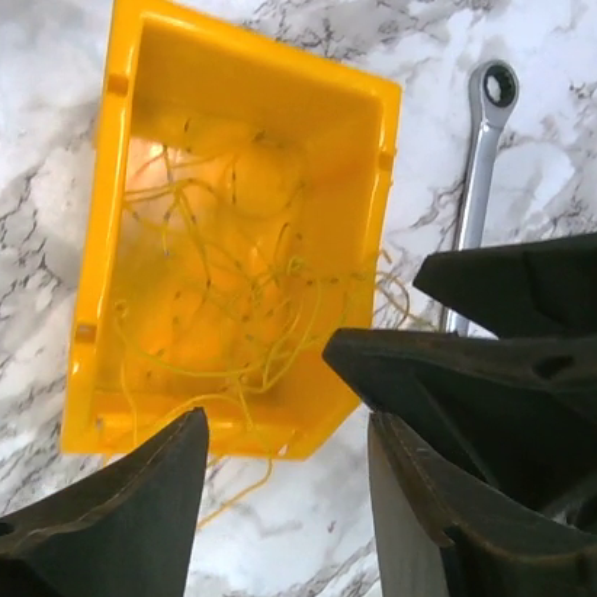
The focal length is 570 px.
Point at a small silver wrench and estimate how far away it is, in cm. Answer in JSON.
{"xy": [494, 83], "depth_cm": 36.1}
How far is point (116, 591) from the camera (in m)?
0.079
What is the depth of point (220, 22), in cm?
21.0
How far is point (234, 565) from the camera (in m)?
0.318
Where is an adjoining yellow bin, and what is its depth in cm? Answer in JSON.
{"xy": [246, 145], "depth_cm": 29.4}
